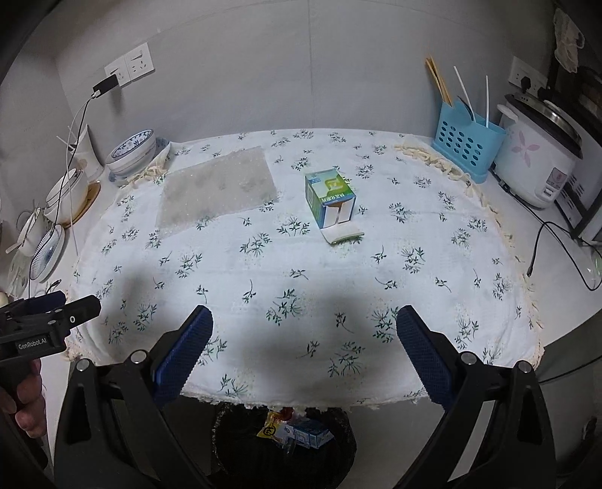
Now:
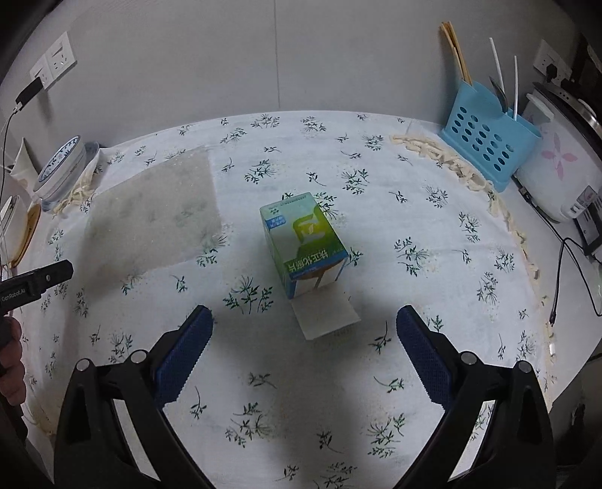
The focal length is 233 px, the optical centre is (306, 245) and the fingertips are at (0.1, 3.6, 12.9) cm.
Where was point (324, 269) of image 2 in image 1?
[342, 202]
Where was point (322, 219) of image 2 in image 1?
[341, 180]
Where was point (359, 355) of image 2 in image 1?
[364, 262]
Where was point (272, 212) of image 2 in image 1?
[312, 176]
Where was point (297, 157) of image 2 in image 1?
[326, 157]
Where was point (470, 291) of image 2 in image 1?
[446, 237]
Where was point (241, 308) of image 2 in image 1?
[288, 233]
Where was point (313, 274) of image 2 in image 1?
[336, 204]
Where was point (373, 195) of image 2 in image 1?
[376, 179]
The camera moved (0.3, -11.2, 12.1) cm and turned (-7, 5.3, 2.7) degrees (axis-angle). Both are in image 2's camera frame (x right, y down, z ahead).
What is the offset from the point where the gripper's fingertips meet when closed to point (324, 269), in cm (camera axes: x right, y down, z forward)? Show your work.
Match in image 1: (342, 202)
Lens distortion: small
Without the rotation = (342, 202) rotated by (7, -5.3, -2.7) degrees = (318, 171)
Disparity in y = 171 - 269 = -98 px
Pixels from centre = 171 - 245 = -74 px
Depth = (focal length * move down - pixels from centre * move ahead) / disparity = (233 * (-11.2) - (-74) * 12.1) / (-98) = (-2609.6 - (-895.4)) / (-98) = -1714.2 / (-98) = 17.5 cm
Right of the camera = (x - centre x) * depth / focal length = (324 - 306) * 17.5 / 233 = 1.4 cm
Down from the camera = (y - centre y) * depth / focal length = (269 - 245) * 17.5 / 233 = 1.8 cm
From the fingertips = (right, down, depth) - fingertips = (1.4, 1.8, 17.5) - (0.1, 3.6, 12.9) = (1.3, -1.8, 4.6) cm
Between the fingers? no
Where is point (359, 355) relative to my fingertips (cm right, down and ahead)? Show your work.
Match in image 1: (364, 262)
Lens distortion: too large to triangulate
Estimated depth: about 18.2 cm
Right of the camera: about 4.5 cm
Down from the camera: about 9.6 cm
From the fingertips = (right, down, depth) - fingertips = (4.5, 9.6, 18.2) - (0.1, 3.6, 12.9) = (4.4, 6.0, 5.3) cm
Between the fingers? no
